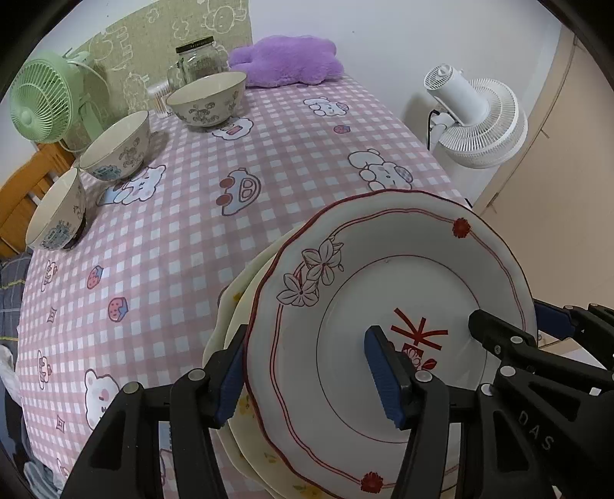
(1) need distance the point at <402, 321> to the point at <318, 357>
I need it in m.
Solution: ~0.053 m
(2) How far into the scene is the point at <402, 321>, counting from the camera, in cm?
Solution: ~12.7 cm
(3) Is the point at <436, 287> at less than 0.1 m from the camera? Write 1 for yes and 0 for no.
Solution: 0
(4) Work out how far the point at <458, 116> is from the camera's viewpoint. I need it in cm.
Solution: ~39.6 cm
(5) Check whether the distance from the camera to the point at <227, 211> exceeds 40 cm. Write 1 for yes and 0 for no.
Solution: 0
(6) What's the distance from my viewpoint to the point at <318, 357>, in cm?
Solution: ~11.4 cm
